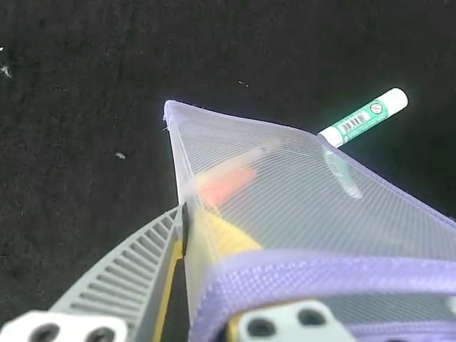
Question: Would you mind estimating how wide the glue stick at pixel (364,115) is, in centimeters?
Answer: 2.0

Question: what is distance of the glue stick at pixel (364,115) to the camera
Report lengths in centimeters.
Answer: 29.2

